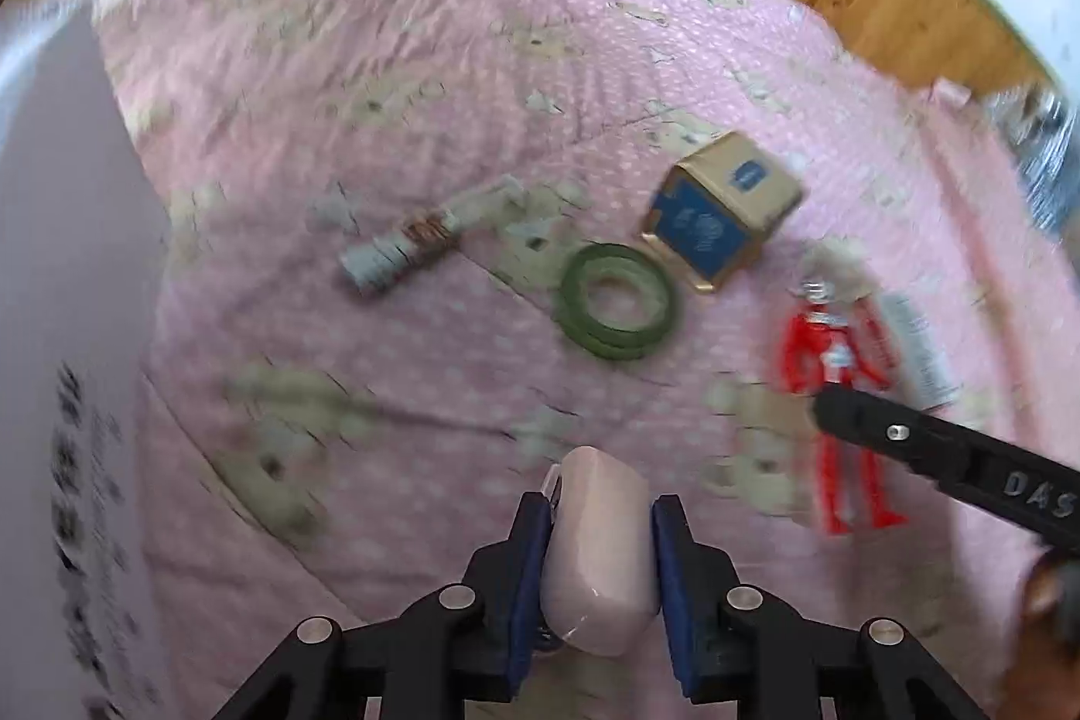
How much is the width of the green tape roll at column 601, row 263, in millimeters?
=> 48 mm
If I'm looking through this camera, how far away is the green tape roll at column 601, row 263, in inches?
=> 7.4 in
